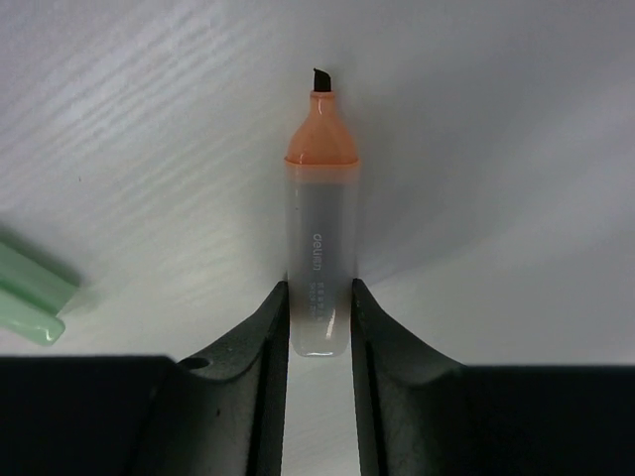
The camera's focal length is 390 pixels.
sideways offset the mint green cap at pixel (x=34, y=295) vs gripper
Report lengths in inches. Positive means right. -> -3.8
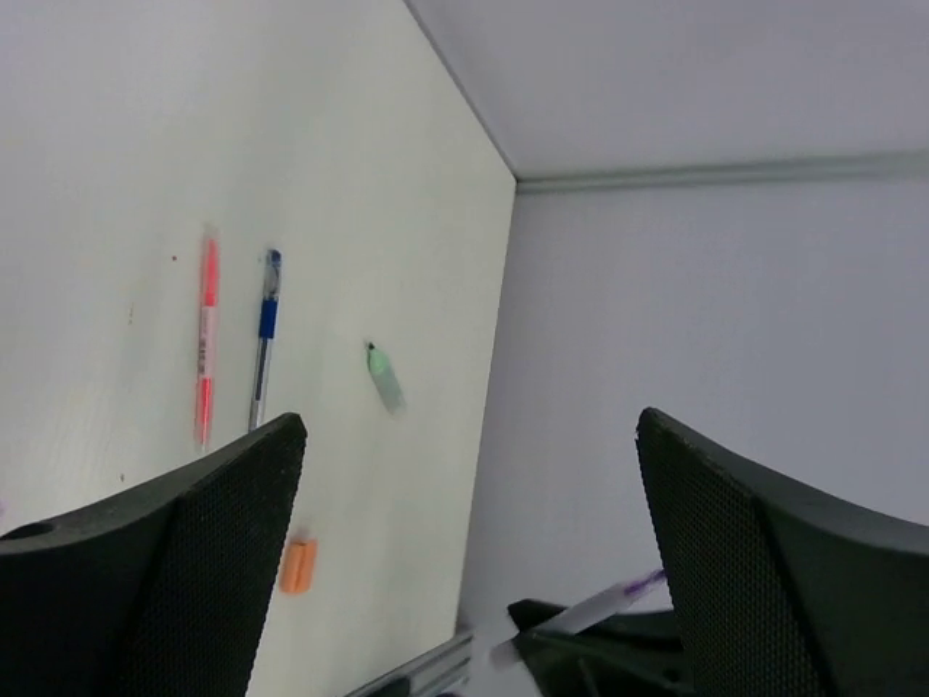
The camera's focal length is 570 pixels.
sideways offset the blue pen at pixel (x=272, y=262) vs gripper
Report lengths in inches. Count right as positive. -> -5.9
